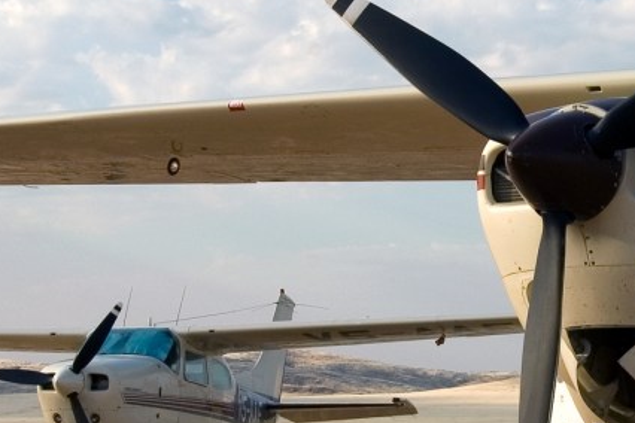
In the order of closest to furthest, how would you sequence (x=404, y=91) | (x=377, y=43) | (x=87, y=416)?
(x=377, y=43)
(x=404, y=91)
(x=87, y=416)

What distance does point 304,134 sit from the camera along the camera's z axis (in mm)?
9458

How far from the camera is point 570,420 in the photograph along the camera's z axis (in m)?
10.7

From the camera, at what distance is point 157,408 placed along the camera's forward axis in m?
18.6

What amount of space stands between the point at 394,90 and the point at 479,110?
2932mm

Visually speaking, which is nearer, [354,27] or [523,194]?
[523,194]

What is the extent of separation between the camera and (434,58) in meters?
6.07

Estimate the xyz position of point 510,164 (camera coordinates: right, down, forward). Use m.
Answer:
(0.74, -0.18, 5.22)

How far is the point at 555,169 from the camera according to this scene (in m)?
5.11

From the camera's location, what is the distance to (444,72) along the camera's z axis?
599 cm

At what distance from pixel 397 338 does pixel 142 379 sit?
12.2ft

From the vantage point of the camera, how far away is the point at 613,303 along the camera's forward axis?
5.39 m

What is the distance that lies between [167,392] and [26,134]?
980cm

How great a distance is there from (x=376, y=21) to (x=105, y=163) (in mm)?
4445

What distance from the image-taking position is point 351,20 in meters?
6.40

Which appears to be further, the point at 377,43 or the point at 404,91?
the point at 404,91

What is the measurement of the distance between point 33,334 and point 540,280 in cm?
1602

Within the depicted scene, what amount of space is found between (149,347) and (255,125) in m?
10.4

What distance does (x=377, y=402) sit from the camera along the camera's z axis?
22.0 m

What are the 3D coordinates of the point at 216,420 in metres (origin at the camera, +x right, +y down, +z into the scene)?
(-1.50, 3.13, 20.20)

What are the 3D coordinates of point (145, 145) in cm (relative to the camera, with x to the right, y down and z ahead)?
(-124, -47, 986)

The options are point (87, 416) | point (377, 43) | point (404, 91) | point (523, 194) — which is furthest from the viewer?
point (87, 416)
